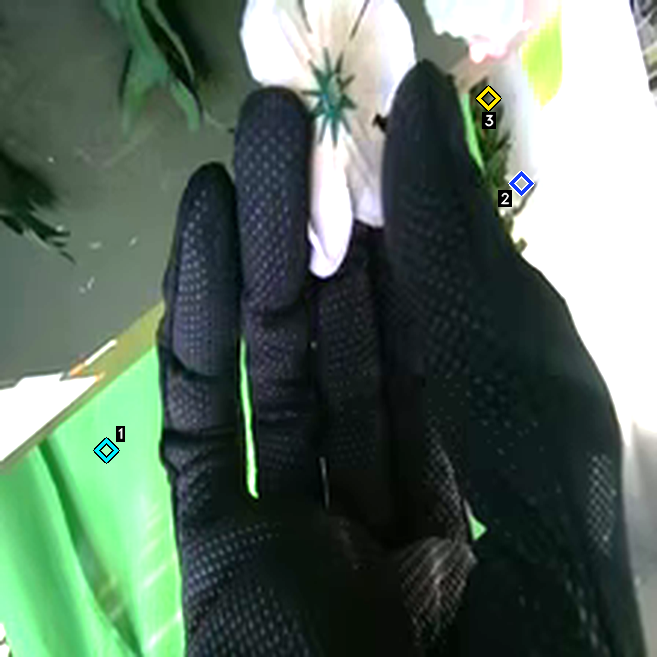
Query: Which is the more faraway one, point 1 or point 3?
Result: point 3
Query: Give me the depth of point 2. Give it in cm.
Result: around 279 centimeters
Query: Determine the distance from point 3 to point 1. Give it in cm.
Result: around 305 centimeters
